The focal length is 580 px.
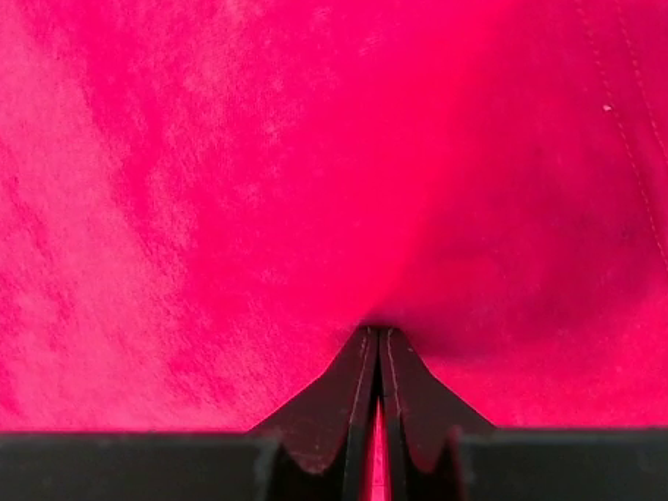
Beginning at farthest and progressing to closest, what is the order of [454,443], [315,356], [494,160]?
[315,356]
[494,160]
[454,443]

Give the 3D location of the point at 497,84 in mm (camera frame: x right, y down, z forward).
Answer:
(36, -37, 126)

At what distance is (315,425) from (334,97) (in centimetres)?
7.9

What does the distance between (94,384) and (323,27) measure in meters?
0.118

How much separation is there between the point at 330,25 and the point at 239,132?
32 mm

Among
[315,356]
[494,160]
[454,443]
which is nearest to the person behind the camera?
[454,443]

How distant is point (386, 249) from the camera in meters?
0.137

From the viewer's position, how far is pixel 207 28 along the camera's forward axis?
0.445 feet

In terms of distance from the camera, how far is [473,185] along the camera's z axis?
0.429 ft

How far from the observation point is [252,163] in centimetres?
13.8

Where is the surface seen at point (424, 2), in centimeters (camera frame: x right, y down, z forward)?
(2.0, -5.4, 12.5)

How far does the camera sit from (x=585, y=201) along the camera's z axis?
13.0 cm

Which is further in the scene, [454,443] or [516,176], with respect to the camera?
[516,176]

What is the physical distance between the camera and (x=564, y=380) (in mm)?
145

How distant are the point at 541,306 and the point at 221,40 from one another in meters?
0.099

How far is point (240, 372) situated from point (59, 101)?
0.272 ft

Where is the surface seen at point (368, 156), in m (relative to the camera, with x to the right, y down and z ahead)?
(0.008, -0.022, 0.134)

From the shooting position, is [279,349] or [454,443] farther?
[279,349]

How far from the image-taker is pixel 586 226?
0.435ft

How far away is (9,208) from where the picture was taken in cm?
16.0

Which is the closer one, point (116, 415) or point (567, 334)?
point (567, 334)

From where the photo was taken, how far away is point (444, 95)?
0.129 metres

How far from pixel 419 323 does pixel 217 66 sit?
3.05 inches
